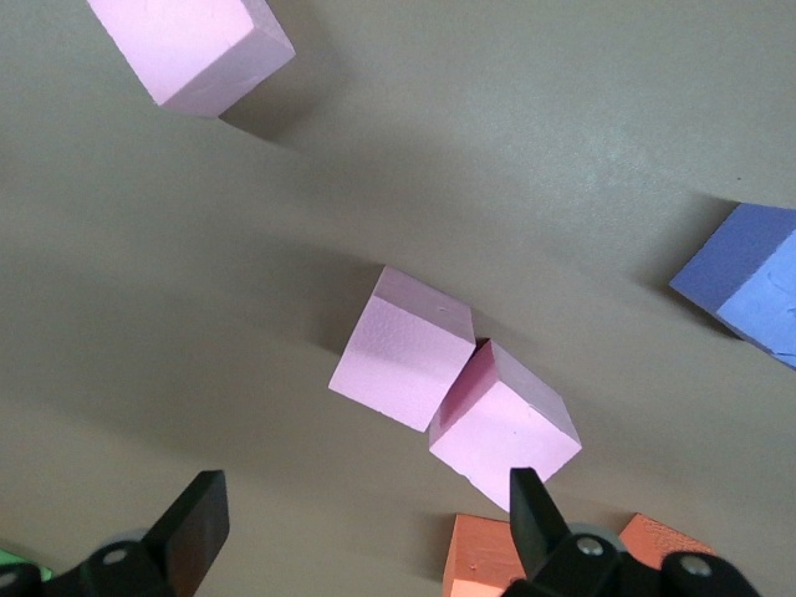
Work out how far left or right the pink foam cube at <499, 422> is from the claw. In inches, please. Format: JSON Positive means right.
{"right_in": 2.6}
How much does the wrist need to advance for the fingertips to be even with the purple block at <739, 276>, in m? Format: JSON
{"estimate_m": 0.072}
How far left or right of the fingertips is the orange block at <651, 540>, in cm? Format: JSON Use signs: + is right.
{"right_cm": 17.5}
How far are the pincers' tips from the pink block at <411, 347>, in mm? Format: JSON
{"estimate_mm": 93}
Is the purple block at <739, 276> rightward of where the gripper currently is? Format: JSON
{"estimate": true}
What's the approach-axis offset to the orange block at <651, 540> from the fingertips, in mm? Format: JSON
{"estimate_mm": 131}
